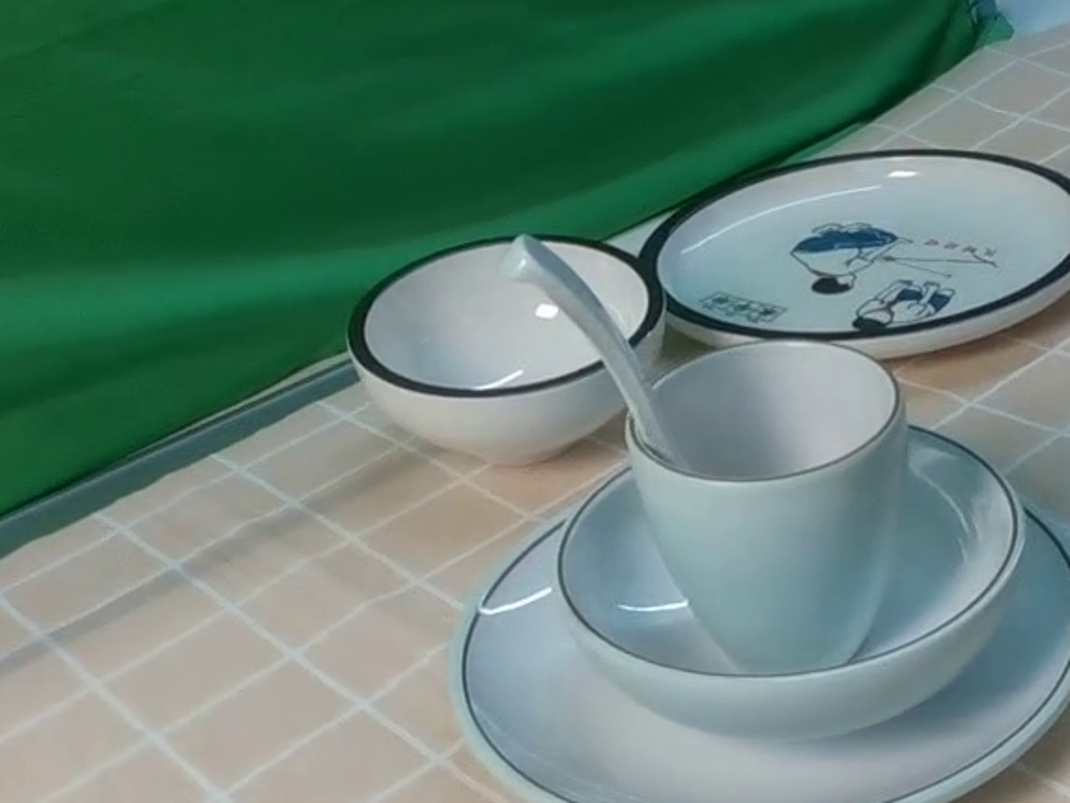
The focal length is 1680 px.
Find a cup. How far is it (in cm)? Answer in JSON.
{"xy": [781, 408], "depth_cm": 47.3}
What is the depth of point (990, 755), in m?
0.413
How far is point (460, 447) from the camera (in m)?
0.585
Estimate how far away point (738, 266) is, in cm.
72.5
